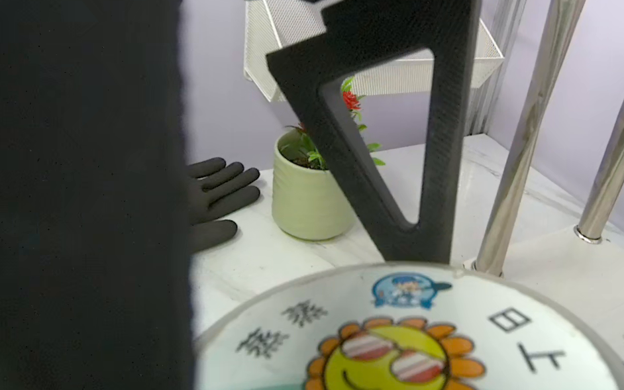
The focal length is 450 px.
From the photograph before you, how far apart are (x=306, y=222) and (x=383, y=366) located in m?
0.43

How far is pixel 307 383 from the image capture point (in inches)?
3.16

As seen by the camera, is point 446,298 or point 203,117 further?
point 203,117

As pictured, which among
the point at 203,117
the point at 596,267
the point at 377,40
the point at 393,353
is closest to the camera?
the point at 393,353

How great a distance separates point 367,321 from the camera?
9.4 centimetres

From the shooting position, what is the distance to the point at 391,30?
11.7 cm

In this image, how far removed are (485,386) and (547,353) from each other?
0.050 ft

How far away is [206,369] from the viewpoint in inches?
3.44

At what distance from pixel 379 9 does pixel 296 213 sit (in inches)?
15.78

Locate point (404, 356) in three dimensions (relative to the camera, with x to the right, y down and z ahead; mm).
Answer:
(17, 27, 83)

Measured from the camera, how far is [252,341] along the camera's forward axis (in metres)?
0.09

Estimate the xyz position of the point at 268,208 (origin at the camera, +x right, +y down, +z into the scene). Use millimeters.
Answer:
(-48, 12, 577)

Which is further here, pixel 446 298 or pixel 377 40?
pixel 377 40

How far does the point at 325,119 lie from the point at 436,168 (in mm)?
36

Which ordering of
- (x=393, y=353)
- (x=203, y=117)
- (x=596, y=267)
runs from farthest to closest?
(x=203, y=117) > (x=596, y=267) > (x=393, y=353)

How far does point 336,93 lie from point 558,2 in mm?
235

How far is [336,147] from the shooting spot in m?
0.13

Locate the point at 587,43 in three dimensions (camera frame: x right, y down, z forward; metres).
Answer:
(0.436, -0.222, 0.620)

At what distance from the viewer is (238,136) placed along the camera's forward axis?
0.65m

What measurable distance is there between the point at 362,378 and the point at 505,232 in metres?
0.34

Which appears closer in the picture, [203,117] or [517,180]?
[517,180]

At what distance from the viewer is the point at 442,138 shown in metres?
0.11

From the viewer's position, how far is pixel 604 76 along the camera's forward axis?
605 millimetres
